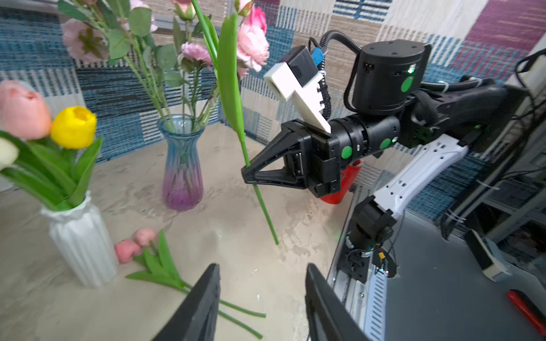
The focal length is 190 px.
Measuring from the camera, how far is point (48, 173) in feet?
0.73

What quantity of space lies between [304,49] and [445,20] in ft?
1.96

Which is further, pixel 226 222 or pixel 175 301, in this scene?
pixel 226 222

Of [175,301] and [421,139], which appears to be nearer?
[421,139]

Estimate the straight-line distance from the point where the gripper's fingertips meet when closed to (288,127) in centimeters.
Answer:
19.0

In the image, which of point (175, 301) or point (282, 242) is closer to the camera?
point (175, 301)

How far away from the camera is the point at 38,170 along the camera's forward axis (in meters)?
0.22

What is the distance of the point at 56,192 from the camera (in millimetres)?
237

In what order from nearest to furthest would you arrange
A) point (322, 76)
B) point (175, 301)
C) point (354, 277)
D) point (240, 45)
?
point (322, 76) → point (240, 45) → point (175, 301) → point (354, 277)

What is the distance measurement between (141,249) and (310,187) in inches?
15.32

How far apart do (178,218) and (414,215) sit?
2.653 feet

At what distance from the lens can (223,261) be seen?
0.43 metres

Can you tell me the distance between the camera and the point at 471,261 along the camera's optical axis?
0.58m

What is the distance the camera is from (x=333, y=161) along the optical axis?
0.22 m

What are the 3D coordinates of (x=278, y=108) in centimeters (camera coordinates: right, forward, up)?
(6.4, 86.5, 23.9)

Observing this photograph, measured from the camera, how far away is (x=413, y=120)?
25.2 cm

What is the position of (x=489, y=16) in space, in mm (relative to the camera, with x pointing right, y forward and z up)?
(552, 466, 340)

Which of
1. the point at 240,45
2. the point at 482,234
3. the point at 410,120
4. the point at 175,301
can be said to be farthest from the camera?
the point at 482,234

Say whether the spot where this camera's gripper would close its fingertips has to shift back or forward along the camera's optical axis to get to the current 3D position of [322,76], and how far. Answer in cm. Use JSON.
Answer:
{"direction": "forward", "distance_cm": 11.2}

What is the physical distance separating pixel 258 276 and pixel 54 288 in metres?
0.37

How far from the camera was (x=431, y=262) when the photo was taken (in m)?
0.55

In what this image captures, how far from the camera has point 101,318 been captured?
0.32 meters

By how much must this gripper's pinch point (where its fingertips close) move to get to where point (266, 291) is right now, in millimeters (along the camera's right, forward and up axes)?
(5, 306, -198)

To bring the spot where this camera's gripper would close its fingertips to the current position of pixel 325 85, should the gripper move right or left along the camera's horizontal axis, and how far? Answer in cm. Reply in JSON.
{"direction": "right", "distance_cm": 6.7}

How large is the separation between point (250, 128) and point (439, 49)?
73.9cm

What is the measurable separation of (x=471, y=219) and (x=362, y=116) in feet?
2.30

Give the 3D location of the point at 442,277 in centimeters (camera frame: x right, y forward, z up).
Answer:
(48.4, 51.5, -28.3)
